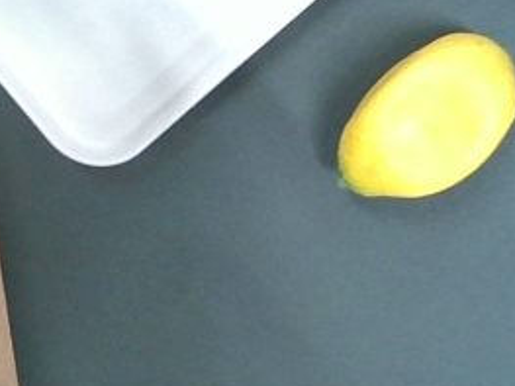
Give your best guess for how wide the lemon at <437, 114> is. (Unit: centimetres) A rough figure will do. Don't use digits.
five centimetres
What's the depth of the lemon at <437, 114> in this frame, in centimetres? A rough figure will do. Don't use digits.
thirty-one centimetres
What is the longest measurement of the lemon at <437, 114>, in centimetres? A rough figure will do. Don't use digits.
eight centimetres
